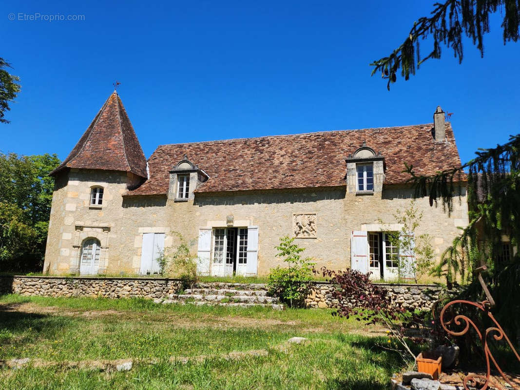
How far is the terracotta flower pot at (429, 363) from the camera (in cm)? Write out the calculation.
Endpoints: (434, 351), (434, 379)
Real size ≈ 27.3 cm
Apparent size = 379 - 351 = 28 px
Focal length ≈ 370 px
Distance from the camera = focal length × real size / apparent size = 370 × 27.3 / 28 = 360.8 cm
